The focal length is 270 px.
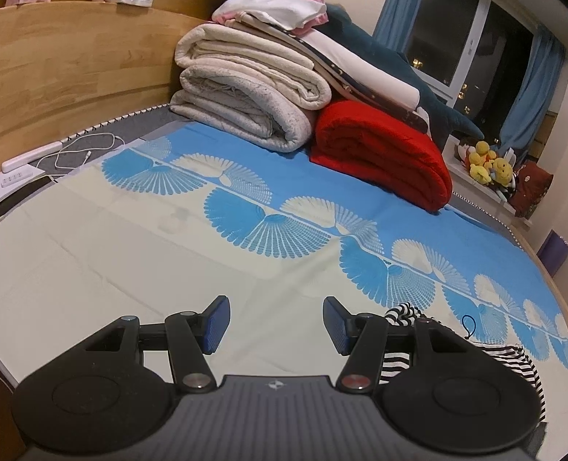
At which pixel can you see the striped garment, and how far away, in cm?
[402, 314], 46.1 cm

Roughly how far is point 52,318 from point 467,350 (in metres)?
0.399

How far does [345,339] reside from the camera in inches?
3.64

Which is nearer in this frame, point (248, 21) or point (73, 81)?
point (73, 81)

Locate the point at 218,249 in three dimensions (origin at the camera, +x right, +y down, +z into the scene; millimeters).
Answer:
(-111, 31, 450)

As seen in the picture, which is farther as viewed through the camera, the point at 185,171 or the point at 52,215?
the point at 185,171

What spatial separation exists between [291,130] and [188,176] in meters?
0.398

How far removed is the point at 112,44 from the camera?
53.4 centimetres

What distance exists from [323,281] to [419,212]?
638 millimetres

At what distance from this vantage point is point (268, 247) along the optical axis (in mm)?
495

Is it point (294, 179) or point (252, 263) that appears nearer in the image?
point (252, 263)

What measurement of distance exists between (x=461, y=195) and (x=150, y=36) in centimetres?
169.8

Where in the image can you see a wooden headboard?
(75, 66)

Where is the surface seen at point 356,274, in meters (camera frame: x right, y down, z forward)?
(0.143, 0.086, 0.511)

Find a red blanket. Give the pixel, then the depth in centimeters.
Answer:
[384,150], 84.4 centimeters

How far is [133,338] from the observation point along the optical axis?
0.074 metres

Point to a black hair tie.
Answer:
(470, 326)

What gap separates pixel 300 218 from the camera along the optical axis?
609mm

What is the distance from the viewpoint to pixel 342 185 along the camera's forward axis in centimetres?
85.1

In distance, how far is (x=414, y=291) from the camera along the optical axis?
1.737 feet

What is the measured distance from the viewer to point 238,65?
816 mm

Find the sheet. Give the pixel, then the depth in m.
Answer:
[140,248], 0.390 m
